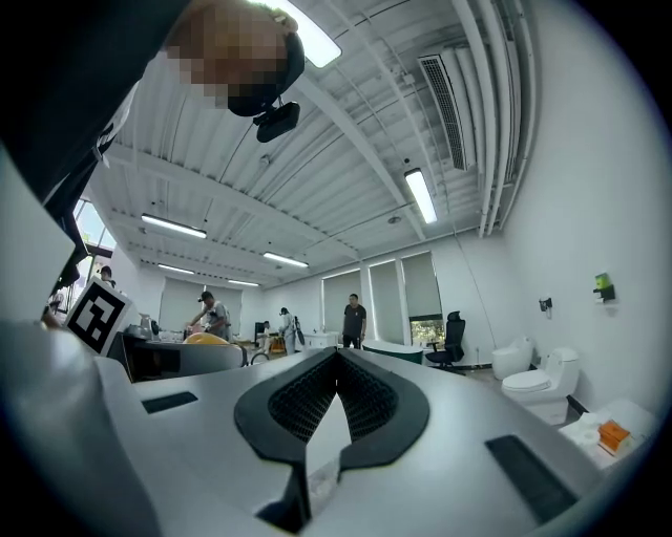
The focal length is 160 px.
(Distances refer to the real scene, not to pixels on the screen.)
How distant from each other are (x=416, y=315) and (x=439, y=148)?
3.05 meters

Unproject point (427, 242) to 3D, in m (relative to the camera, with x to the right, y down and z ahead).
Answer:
(2.028, -0.633, 3.257)

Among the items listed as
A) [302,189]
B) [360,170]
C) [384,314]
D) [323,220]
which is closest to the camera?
[360,170]

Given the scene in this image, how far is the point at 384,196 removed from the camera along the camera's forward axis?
2176 mm

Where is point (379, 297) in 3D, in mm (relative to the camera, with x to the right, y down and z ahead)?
(1044, 657, 3836)

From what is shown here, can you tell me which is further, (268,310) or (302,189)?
(268,310)

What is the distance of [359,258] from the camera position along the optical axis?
4048 millimetres

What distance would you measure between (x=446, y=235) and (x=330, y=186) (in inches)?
105.57

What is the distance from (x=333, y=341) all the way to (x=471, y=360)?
316.8cm

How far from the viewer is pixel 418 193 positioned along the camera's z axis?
1692 millimetres

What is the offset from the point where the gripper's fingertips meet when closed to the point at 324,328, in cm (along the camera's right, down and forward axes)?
(-37.3, 171.2, 455.7)

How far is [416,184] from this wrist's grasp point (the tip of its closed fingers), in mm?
1985

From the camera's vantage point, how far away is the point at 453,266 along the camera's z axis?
280.2cm

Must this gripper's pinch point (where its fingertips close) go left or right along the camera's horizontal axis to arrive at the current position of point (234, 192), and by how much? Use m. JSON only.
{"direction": "left", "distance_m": 1.413}

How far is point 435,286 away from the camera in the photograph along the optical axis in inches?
119.64

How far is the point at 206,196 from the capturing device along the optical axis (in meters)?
1.85

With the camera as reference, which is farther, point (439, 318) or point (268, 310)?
point (268, 310)

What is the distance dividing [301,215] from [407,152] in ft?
6.01

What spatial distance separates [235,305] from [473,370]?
736.5 centimetres

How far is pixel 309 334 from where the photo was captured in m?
4.15

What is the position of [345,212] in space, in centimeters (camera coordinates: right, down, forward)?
(14.1, -97.2, 253.4)

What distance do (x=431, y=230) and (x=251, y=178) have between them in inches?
132.45

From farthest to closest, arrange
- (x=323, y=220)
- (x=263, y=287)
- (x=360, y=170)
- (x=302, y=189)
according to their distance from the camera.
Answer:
1. (x=263, y=287)
2. (x=323, y=220)
3. (x=302, y=189)
4. (x=360, y=170)

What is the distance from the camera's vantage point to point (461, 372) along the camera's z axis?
210.4 centimetres

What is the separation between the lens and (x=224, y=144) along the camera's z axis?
3.967ft

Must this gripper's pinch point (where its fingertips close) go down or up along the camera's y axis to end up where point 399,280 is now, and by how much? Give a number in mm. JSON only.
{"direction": "down", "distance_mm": 172}

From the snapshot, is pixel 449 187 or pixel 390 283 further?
pixel 390 283
